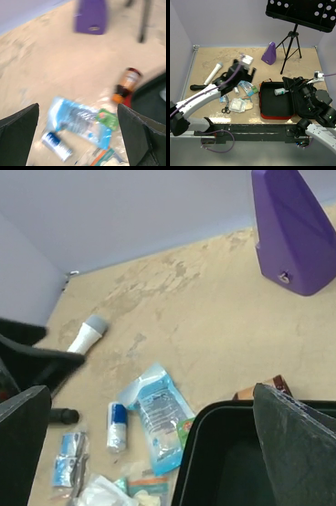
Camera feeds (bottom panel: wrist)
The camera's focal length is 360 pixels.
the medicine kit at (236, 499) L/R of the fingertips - right
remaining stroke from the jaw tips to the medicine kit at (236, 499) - 0.054 m
